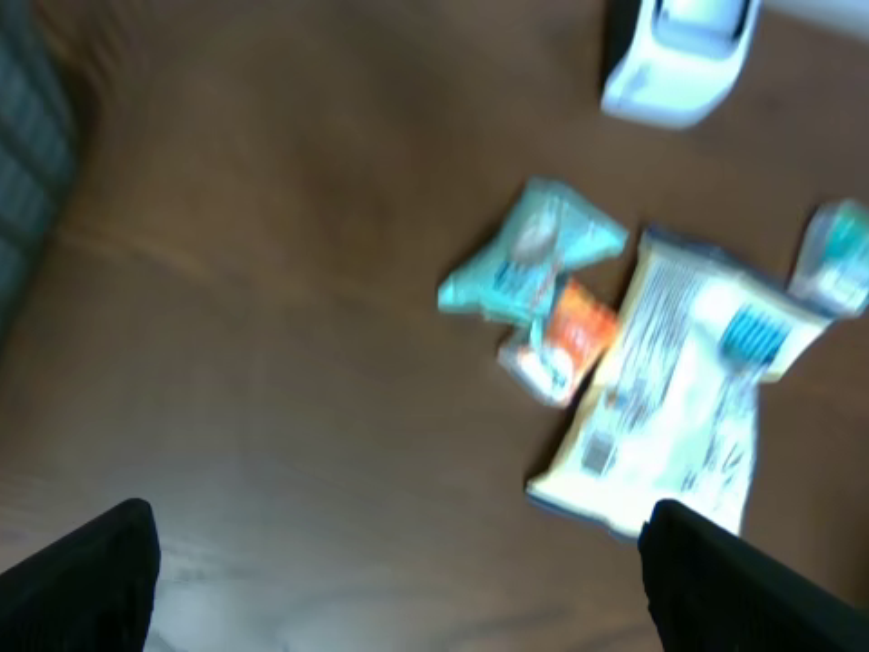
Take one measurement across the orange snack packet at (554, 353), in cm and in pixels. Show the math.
Physical size ≈ 7.8 cm
Edge pixels: (526, 385), (599, 303)
Size in the image = √((599 - 526)² + (385 - 303)²) = 110 px
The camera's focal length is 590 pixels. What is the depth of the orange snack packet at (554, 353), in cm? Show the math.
Depth = focal length · physical size / size in the image = 590 · 7.8 / 110 = 41.8 cm
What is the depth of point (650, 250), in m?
0.432
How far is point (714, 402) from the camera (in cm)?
36.9
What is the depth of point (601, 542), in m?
0.420
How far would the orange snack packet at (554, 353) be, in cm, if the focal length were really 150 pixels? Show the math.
Depth = focal length · physical size / size in the image = 150 · 7.8 / 110 = 10.6 cm
